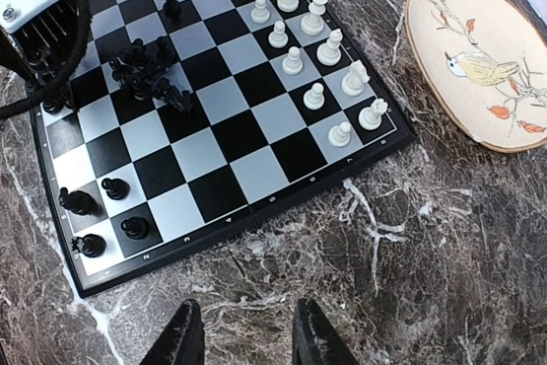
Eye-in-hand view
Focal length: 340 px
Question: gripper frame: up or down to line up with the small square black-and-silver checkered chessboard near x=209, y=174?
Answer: down

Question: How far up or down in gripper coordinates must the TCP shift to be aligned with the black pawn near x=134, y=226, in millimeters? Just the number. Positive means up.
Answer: -55

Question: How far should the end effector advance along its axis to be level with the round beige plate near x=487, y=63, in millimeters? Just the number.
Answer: 220

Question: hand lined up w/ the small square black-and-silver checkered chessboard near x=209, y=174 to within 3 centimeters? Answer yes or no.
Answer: no

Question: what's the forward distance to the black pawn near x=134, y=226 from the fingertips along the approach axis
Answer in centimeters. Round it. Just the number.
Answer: 11

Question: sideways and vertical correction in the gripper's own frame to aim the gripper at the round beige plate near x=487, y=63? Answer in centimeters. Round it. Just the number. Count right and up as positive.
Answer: [24, 4]

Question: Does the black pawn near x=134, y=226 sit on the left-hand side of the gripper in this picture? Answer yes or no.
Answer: yes

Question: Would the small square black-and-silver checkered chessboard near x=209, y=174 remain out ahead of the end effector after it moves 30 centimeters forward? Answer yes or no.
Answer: no

